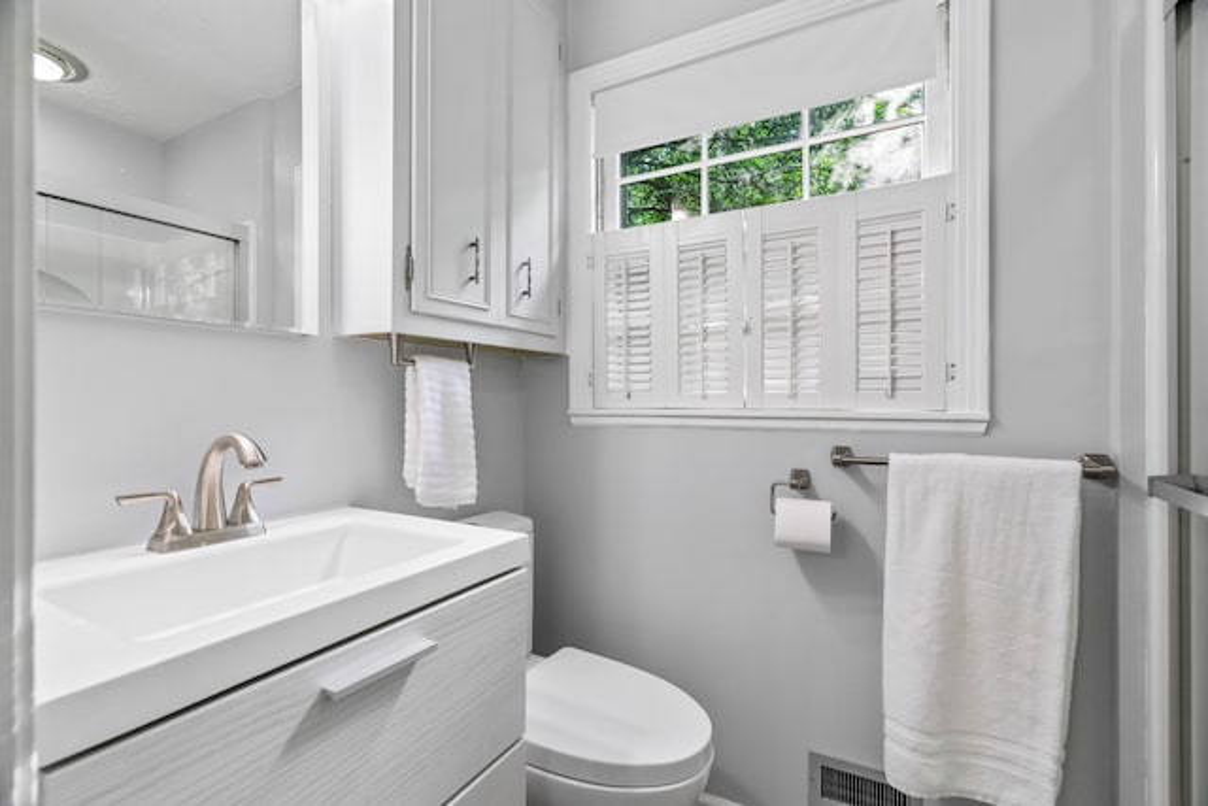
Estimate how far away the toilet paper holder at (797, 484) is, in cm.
143.5
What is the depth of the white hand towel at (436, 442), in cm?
138.2
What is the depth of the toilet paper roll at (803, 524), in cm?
135.4
